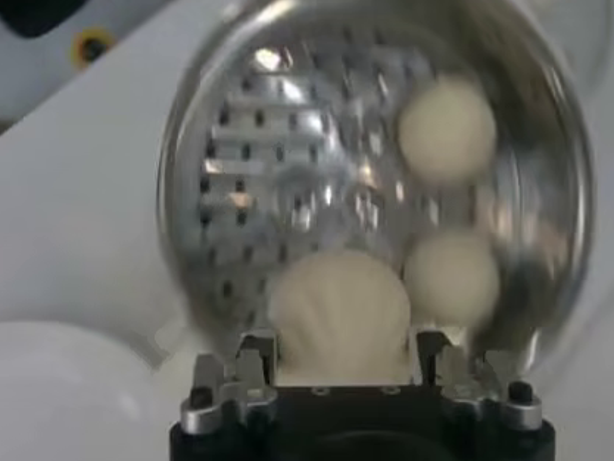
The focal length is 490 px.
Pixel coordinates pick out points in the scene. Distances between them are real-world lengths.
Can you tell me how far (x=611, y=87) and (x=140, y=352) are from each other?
2.093 feet

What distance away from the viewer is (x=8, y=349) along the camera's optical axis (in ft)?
1.372

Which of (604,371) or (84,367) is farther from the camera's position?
(604,371)

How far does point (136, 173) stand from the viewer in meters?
0.459

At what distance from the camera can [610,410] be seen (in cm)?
52.9

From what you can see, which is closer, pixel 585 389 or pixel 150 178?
pixel 150 178

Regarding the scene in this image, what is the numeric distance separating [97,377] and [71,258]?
0.110m

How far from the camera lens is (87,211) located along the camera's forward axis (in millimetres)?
448

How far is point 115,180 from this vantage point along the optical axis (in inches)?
17.87

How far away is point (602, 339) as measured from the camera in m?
0.600

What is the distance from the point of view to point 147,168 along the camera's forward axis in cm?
46.2

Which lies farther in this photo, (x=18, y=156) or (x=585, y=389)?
(x=585, y=389)

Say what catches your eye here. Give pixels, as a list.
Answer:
- baozi (337,314)

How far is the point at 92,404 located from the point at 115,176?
208mm

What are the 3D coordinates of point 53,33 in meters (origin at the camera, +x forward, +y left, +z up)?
(0.875, 0.453, 0.353)

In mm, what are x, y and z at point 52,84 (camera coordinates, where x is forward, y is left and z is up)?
(882, 459, 262)

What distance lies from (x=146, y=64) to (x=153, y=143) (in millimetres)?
75

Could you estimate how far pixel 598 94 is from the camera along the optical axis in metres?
0.597
